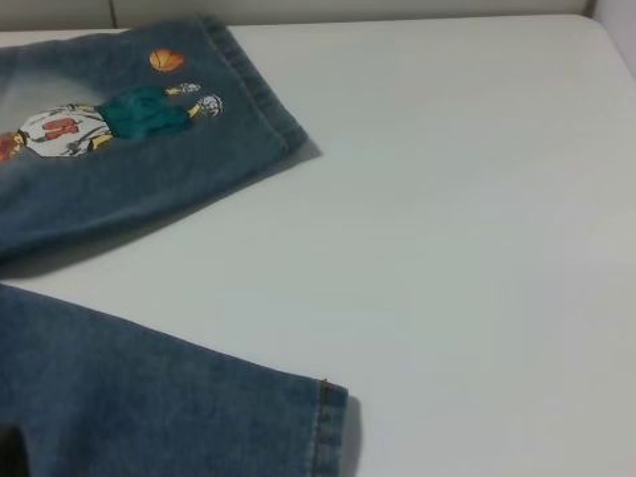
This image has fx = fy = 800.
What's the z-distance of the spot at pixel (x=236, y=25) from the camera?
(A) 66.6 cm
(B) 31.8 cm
(A)
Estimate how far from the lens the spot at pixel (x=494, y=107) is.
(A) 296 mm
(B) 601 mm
(B)
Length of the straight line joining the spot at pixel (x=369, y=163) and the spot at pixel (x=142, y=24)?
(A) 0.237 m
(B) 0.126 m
(A)
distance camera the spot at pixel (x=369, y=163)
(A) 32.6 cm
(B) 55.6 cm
(B)
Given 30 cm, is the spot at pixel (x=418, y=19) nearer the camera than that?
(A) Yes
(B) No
(B)
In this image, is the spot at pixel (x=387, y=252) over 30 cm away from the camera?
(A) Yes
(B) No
(A)
